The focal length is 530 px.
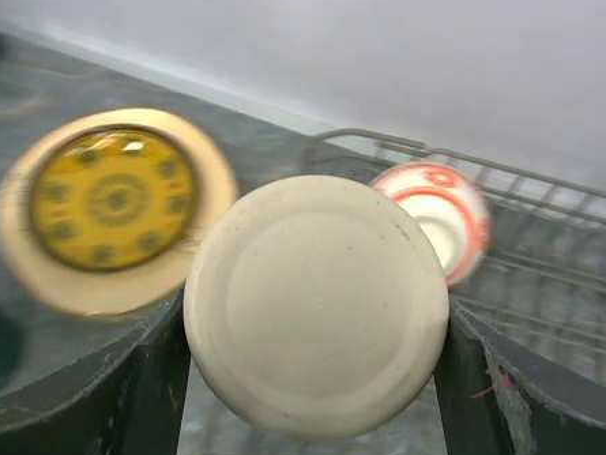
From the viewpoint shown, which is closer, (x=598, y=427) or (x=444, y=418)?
(x=598, y=427)

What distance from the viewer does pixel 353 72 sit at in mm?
503

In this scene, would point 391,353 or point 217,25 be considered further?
point 217,25

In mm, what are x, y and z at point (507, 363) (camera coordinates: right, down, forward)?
(36, 24, 93)

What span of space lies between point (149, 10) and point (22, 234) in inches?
9.80

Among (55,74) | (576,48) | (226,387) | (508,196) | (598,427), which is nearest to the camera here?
(598,427)

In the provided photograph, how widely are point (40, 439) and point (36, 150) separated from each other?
1.590 ft

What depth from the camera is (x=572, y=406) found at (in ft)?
0.237

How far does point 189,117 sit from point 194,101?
0.86 inches

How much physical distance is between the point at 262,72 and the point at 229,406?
474mm

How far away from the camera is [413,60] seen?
18.27 inches

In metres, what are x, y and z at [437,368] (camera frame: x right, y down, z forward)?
(0.034, 0.035, 0.131)

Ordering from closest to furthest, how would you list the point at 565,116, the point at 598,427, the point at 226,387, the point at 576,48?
the point at 598,427 < the point at 226,387 < the point at 576,48 < the point at 565,116

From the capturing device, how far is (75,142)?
49.5cm

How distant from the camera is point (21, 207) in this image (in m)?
0.465

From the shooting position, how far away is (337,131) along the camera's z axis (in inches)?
21.35

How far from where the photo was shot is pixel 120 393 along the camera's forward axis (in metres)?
0.089

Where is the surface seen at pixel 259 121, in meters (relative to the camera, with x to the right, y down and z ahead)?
(-0.045, -0.110, 0.558)

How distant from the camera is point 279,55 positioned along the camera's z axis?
517 millimetres

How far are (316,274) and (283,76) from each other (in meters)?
0.451

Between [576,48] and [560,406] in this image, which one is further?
[576,48]

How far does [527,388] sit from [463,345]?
2.9 cm

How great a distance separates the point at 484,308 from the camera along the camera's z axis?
18.37 inches
